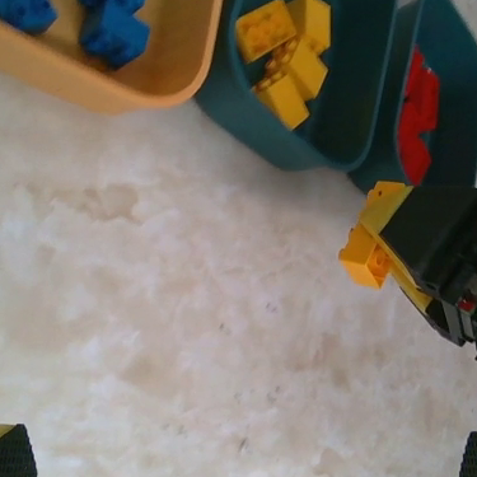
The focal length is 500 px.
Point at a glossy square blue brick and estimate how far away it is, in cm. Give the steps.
Pixel: (115, 36)
Edge pixels: (86, 16), (139, 55)
Size in pixels = sqrt((139 - 86)**2 + (55 - 16)**2) = 66 px
Actual size ~ 3.9 cm
Depth = focal length * actual size / size in pixels = 500 * 3.9 / 66 = 29.5 cm
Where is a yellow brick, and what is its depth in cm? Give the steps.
Pixel: (265, 29)
Edge pixels: (254, 10), (273, 49)
Size in pixels = sqrt((273 - 254)**2 + (49 - 10)**2) = 43 px
Actual size ~ 3.3 cm
Depth = focal length * actual size / size in pixels = 500 * 3.3 / 43 = 38.4 cm
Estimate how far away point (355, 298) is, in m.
0.506
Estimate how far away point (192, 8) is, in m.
0.328
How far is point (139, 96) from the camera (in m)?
0.274
